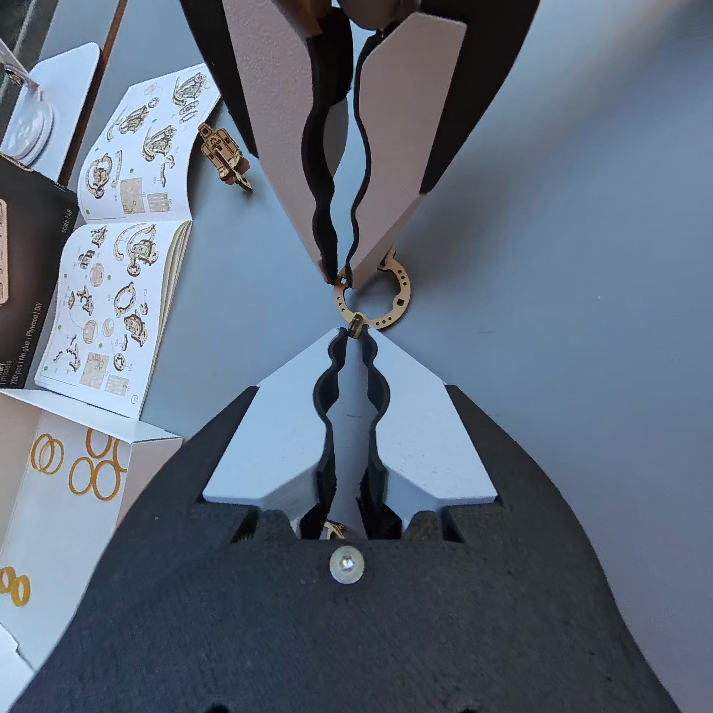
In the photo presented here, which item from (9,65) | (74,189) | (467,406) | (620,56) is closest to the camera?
(467,406)

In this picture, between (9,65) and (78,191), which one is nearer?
(78,191)

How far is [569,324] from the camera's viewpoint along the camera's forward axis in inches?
5.11

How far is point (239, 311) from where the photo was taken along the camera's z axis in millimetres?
198

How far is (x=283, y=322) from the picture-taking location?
0.184m

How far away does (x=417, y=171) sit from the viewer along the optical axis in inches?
3.87

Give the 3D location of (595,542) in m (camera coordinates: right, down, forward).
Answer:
(0.092, 0.071, 0.115)

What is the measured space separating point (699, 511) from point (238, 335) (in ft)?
0.747

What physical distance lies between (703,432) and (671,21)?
181mm

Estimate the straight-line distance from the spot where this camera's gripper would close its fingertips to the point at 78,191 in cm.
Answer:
31.2

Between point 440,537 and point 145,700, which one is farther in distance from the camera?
point 440,537

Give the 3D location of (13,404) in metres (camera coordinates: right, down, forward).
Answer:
(-0.274, 0.038, 0.238)

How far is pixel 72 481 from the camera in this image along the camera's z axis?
228mm

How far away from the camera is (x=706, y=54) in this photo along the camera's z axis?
5.03 inches

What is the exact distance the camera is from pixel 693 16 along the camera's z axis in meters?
0.132

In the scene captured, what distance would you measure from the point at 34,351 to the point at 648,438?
1.457ft

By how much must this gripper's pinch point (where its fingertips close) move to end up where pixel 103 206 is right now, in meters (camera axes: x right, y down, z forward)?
(-0.223, -0.118, 0.111)

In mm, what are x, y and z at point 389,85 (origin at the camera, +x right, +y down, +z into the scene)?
(9, -75, 83)

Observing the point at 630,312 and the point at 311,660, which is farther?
the point at 630,312

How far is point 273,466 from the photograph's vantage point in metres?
0.071

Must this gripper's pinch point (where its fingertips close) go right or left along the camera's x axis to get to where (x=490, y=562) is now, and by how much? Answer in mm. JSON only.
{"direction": "right", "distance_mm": 23}

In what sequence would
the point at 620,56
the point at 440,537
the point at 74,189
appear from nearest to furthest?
the point at 440,537, the point at 620,56, the point at 74,189

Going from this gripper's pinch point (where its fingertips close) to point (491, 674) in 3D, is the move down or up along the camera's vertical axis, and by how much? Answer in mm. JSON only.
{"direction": "down", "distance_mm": 56}

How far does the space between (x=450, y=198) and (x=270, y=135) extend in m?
0.098

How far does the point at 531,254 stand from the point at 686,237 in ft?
0.179

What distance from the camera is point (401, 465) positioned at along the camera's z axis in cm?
7.1

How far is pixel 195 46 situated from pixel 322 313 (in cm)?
29.8
